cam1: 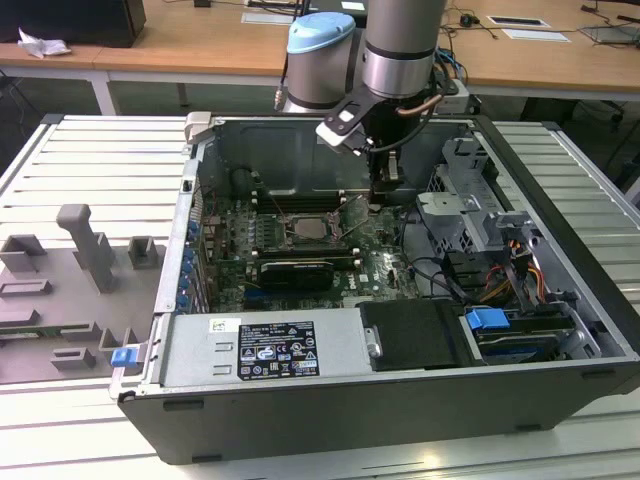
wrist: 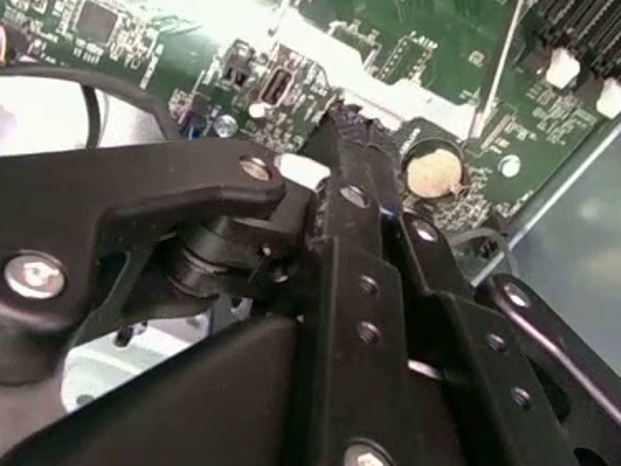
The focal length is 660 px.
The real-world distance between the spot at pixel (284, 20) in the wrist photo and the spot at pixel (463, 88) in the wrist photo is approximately 0.063 m.
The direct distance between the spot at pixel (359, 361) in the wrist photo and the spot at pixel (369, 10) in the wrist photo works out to 0.148 m.
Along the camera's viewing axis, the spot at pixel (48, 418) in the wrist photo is 0.068 m out.
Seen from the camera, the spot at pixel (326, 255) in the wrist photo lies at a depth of 0.097 m.
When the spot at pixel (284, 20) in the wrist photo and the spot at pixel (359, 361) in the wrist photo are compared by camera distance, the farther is the spot at pixel (284, 20) in the wrist photo.
